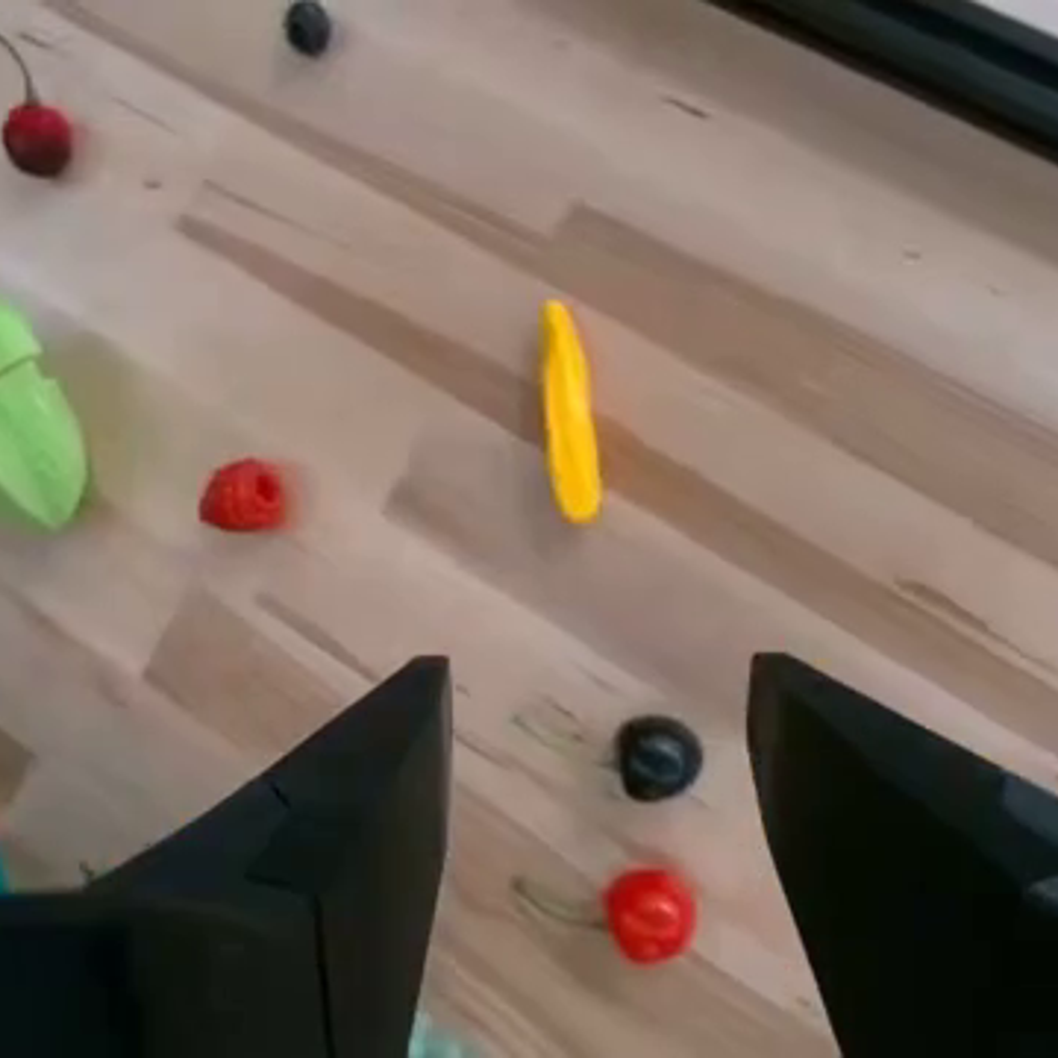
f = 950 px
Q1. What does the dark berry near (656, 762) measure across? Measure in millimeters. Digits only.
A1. 24

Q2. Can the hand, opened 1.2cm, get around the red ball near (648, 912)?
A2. No.

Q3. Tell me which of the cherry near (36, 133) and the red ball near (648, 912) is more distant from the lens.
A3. cherry

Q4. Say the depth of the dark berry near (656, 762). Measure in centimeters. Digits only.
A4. 26

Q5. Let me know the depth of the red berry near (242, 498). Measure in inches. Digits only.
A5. 11

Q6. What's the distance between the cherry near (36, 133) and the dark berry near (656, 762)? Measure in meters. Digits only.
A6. 0.28

